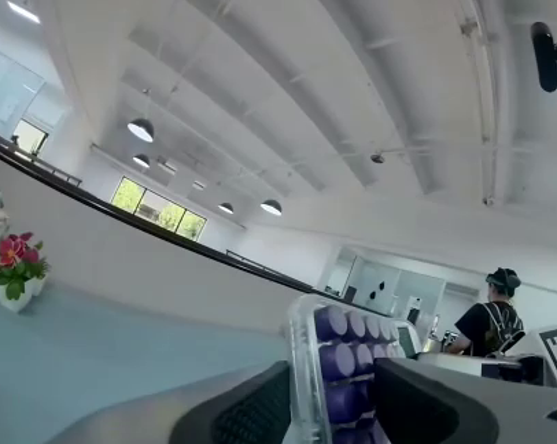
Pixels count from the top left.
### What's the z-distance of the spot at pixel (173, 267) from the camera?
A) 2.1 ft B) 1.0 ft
A)

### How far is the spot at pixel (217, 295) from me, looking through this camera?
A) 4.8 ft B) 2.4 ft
B)

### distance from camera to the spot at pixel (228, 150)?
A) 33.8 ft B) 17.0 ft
B)

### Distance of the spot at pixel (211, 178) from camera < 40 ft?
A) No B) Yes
B)

